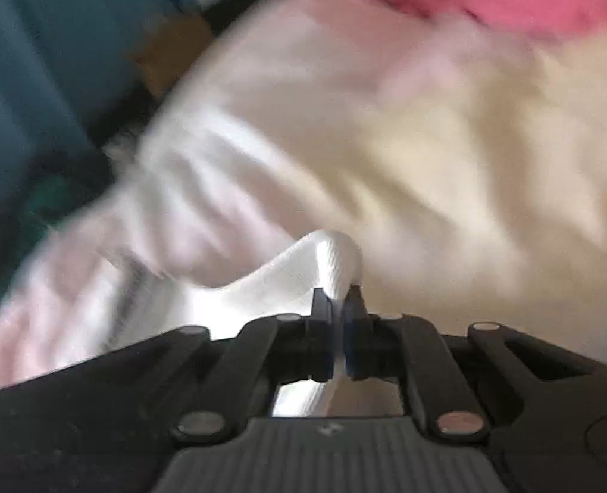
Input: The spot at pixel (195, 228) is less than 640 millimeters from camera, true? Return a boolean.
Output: True
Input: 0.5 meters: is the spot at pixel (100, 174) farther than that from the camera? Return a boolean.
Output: True
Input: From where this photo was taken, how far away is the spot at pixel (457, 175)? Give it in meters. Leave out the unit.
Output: 0.238
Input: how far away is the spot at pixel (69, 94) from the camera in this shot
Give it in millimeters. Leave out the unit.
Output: 1222
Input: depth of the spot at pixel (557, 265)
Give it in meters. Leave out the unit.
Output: 0.176
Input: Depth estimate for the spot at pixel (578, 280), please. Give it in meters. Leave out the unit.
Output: 0.167
